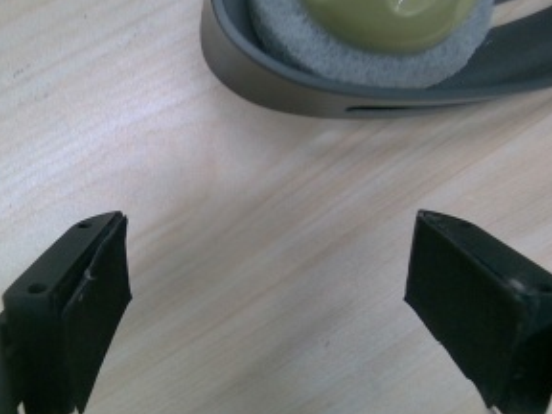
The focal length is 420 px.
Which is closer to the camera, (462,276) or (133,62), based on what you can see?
(462,276)

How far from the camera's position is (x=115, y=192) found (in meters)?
0.140

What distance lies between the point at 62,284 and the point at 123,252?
0.029 metres

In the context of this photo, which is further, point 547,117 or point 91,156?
point 547,117

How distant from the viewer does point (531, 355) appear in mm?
73

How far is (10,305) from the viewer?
6.0cm

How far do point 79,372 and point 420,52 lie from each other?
12.5 centimetres

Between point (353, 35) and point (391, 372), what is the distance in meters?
0.126

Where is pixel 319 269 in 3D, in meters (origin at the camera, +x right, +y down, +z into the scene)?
(0.016, 0.023, 0.159)

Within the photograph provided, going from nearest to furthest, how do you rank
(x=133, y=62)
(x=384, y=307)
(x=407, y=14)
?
(x=407, y=14) → (x=133, y=62) → (x=384, y=307)

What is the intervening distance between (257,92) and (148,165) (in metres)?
0.045

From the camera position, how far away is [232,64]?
12.4 centimetres

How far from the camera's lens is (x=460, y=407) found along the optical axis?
0.178m

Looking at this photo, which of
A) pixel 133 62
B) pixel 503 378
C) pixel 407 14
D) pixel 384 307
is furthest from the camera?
pixel 384 307

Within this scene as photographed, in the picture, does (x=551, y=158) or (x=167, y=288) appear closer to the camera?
(x=167, y=288)

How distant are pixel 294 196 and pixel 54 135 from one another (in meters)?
0.086

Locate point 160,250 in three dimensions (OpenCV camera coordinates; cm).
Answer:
(-4.2, 1.5, 14.5)

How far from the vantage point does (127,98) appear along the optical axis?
138 mm

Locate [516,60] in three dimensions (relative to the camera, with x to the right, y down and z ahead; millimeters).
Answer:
(91, -56, 169)

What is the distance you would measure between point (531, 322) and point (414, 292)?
0.107 feet

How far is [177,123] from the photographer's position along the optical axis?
143mm

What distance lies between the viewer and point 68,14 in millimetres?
132

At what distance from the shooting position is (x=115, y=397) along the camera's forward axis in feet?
0.477
